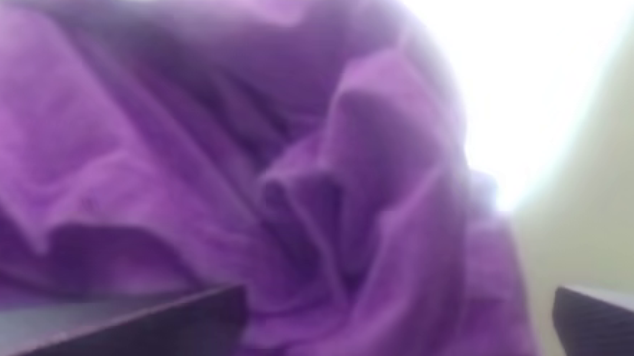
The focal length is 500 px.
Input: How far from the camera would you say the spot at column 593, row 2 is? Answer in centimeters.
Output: 47.6 centimeters
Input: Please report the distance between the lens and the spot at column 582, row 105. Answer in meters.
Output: 0.569 meters
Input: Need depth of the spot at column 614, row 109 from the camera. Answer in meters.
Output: 0.573 meters
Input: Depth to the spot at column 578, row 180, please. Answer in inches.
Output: 25.7 inches
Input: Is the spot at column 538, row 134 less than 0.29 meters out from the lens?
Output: nope
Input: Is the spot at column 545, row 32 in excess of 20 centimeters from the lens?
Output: yep
